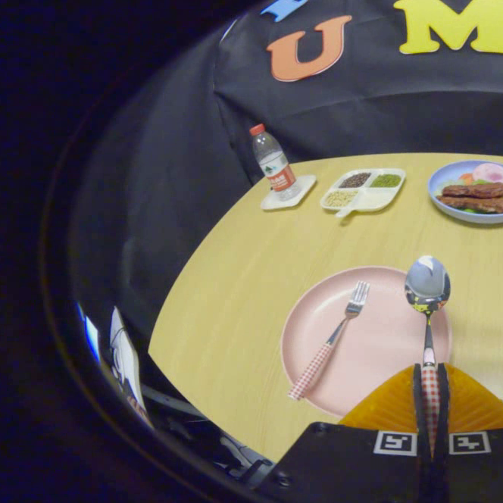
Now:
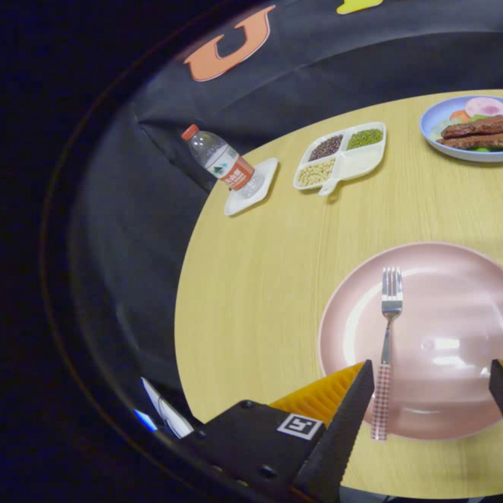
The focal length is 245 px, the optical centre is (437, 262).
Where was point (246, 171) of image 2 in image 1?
[289, 179]
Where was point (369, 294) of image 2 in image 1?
[340, 294]
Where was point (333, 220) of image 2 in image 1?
[338, 238]
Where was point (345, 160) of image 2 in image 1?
[365, 195]
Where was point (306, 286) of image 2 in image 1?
[299, 281]
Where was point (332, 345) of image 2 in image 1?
[295, 323]
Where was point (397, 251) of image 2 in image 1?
[374, 269]
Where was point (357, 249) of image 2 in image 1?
[346, 265]
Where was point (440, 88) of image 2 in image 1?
[465, 148]
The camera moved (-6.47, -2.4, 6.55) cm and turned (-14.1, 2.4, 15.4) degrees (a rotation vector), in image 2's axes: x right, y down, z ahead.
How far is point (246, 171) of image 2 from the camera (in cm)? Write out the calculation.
Match in image 1: (289, 179)
Lens distortion: too large to triangulate
Estimated depth ≈ 30.3 cm
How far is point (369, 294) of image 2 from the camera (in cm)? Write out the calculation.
Match in image 1: (340, 294)
Lens distortion: too large to triangulate
Estimated depth ≈ 24.0 cm
